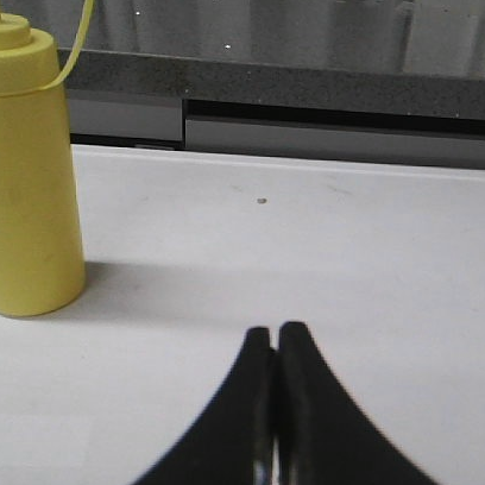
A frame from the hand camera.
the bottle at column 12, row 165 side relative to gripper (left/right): left
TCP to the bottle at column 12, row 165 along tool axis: 20.2 cm
